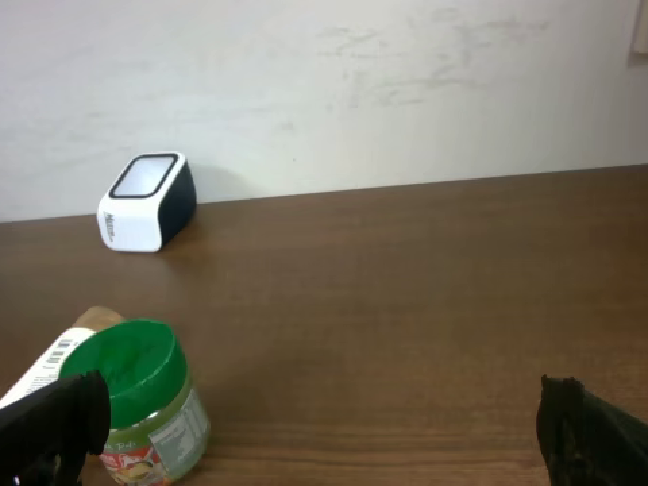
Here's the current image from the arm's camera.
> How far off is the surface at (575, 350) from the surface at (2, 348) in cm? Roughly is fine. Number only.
50
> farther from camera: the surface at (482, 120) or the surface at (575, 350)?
surface at (482, 120)
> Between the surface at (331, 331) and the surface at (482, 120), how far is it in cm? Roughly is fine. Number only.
37
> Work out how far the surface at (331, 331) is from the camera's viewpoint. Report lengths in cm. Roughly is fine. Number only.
37
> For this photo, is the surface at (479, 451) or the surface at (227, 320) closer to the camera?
surface at (479, 451)
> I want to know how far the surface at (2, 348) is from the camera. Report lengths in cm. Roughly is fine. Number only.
40
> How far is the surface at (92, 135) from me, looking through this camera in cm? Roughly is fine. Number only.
61
